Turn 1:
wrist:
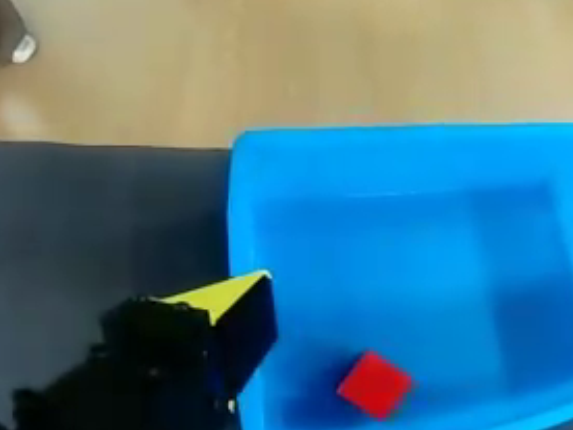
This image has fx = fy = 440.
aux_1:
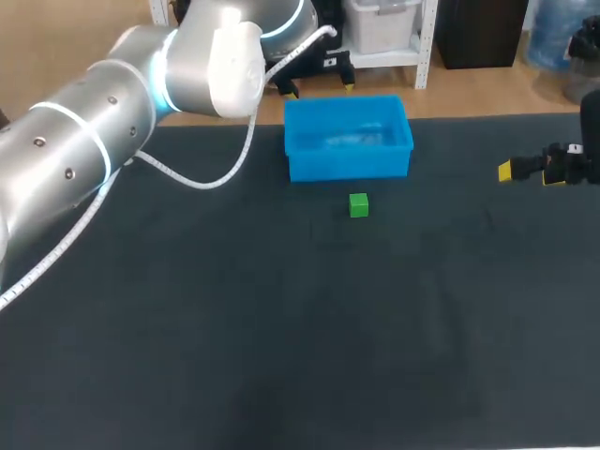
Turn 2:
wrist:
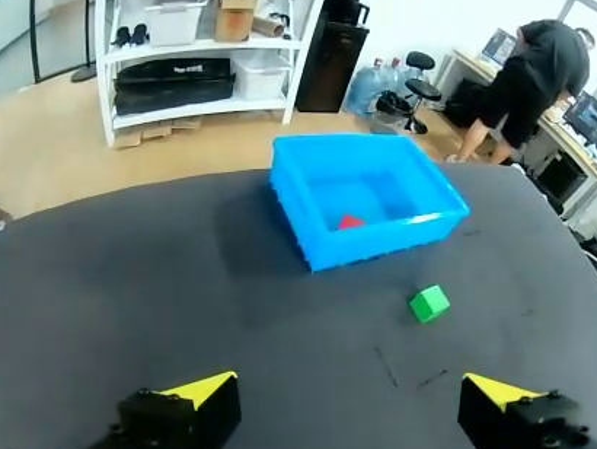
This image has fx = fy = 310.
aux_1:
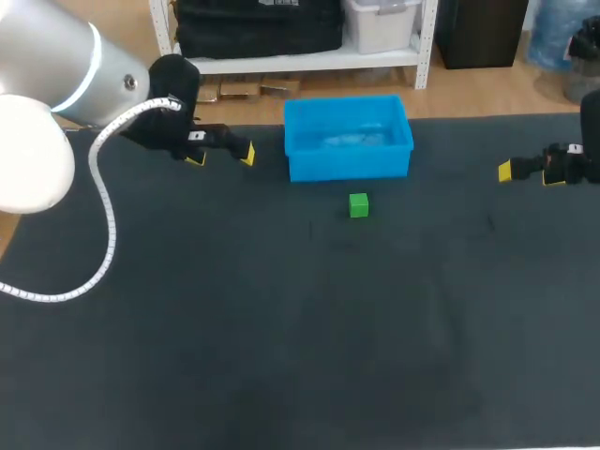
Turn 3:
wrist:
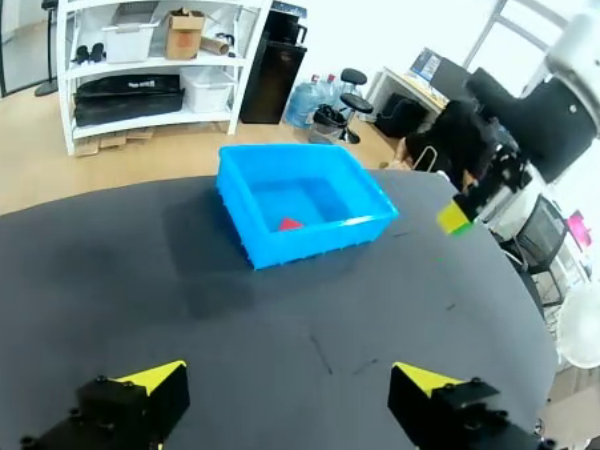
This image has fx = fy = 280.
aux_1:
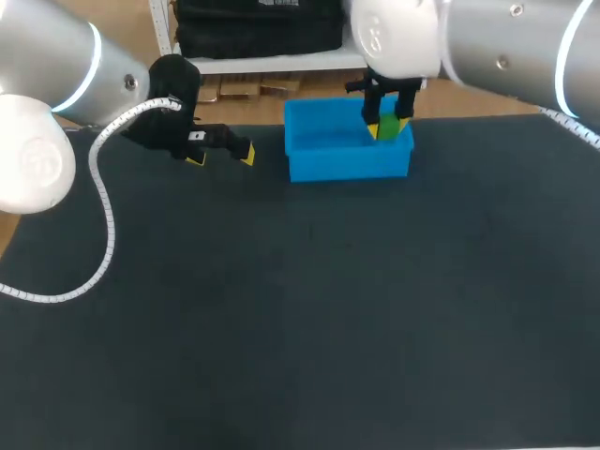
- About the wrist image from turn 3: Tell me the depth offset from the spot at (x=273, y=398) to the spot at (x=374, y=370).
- 5.8 cm
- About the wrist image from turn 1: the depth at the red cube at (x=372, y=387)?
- 21.5 cm
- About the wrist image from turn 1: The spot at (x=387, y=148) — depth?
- 22.6 cm
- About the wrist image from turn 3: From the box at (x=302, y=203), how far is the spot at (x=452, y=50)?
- 331.9 cm
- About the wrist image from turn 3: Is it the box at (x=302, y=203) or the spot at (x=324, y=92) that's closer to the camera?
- The box at (x=302, y=203)
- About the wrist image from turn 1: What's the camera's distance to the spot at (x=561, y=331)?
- 24.0 cm
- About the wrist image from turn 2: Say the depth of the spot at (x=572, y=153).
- 150.6 cm
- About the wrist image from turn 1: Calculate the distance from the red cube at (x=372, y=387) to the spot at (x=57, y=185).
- 25.7 cm
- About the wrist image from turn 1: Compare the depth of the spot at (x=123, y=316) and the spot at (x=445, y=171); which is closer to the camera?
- The spot at (x=123, y=316)
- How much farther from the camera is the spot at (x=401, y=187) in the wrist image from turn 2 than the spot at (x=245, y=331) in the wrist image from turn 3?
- 19.7 cm
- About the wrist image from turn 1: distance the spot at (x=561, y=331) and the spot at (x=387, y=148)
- 16.9 cm
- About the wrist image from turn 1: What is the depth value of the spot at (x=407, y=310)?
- 25.6 cm
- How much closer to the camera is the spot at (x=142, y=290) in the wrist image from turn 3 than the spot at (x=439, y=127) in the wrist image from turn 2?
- 217.3 cm
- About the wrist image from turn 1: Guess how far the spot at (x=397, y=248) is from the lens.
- 26.8 cm
